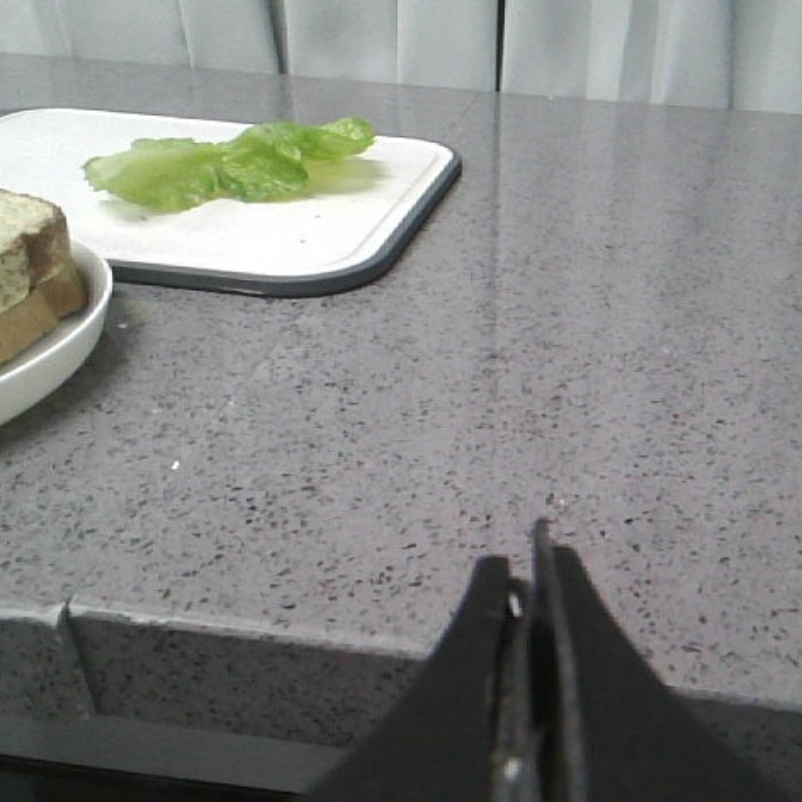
For someone facing the lens head-on, which arm, left or right, would have to reach across their body to touch the lettuce? -> left
Which half of the photo would a careless crop have to discard to lose the part of the plate seen at (33, 374), left or right? -> left
If the plate seen at (33, 374) is the target, which direction of camera turn would correct the aim, left or right? -> left
